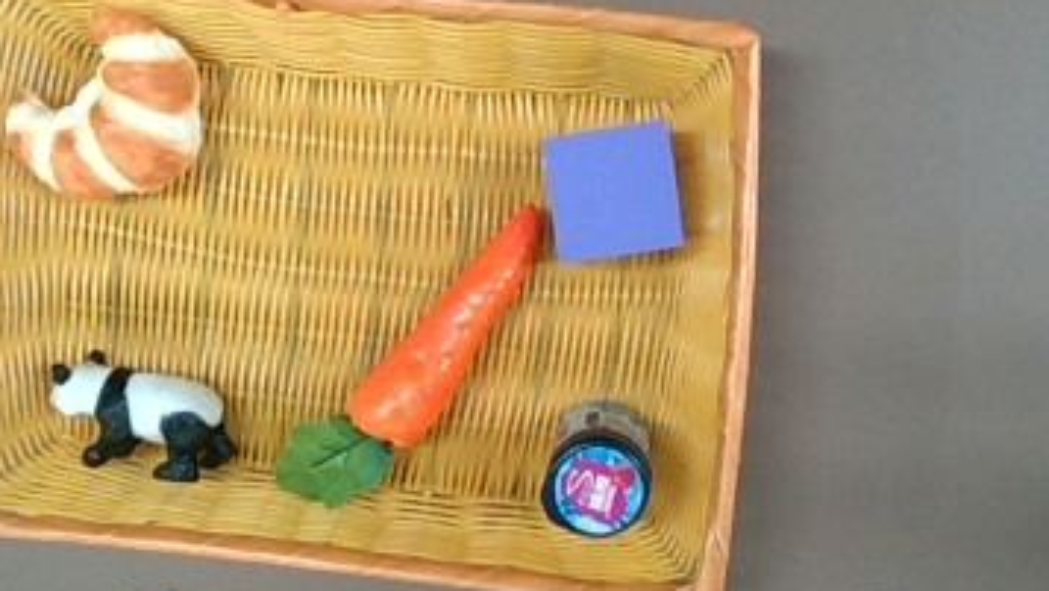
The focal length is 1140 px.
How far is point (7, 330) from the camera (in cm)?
58.5
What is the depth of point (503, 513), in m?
0.590
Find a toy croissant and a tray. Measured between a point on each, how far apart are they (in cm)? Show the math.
Toy croissant: at (127, 133), depth ≈ 55.5 cm
Tray: at (377, 122), depth ≈ 60.1 cm
Difference across the image ≈ 11.4 cm
Depth difference = 60.1 - 55.5 = 4.6 cm
Straight-line distance = sqrt(difference across the image^2 + depth difference^2) = sqrt(11.4^2 + 4.6^2) = 12.3 cm
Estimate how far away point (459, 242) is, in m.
0.602
